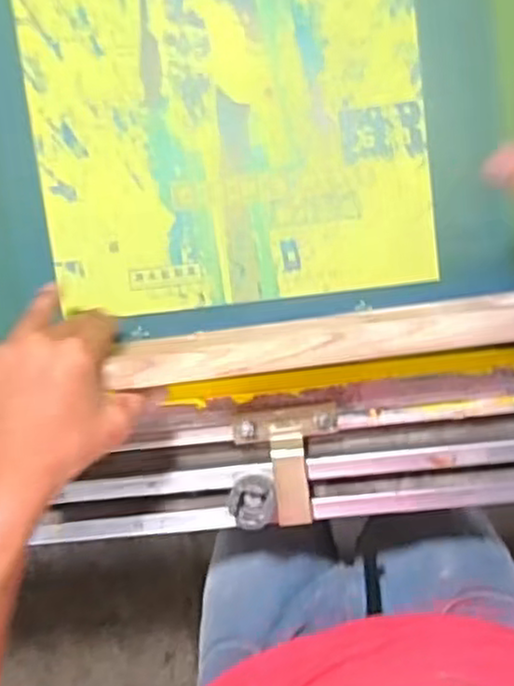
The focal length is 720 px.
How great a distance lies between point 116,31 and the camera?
0.568 meters

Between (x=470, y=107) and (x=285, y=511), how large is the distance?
1.118ft

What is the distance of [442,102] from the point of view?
21.66 inches

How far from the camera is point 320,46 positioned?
55.4 cm

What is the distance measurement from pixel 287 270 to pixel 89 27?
24.2 centimetres

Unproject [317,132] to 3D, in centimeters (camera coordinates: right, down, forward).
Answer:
(4.8, -16.3, 56.3)

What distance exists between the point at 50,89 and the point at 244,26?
160mm

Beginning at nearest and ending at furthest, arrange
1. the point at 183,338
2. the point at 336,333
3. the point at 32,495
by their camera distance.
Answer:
the point at 32,495 < the point at 336,333 < the point at 183,338

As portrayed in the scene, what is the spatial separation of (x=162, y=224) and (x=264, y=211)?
0.084 metres

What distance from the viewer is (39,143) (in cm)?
58.6

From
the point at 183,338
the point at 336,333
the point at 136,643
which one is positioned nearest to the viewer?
the point at 336,333

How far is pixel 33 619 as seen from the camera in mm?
1469

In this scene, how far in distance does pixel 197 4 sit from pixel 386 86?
0.158 m

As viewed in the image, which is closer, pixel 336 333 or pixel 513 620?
pixel 336 333

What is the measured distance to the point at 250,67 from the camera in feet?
1.844

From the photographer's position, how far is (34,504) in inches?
16.98

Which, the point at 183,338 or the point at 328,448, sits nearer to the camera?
the point at 183,338

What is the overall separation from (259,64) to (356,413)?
28.1 cm

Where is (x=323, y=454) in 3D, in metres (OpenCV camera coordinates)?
(0.056, 0.092, 0.594)

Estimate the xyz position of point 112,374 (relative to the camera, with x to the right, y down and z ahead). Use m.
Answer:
(-0.095, 0.021, 0.487)

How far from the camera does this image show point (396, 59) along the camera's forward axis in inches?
21.69

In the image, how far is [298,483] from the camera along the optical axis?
562 millimetres

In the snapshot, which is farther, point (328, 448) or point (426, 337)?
point (328, 448)
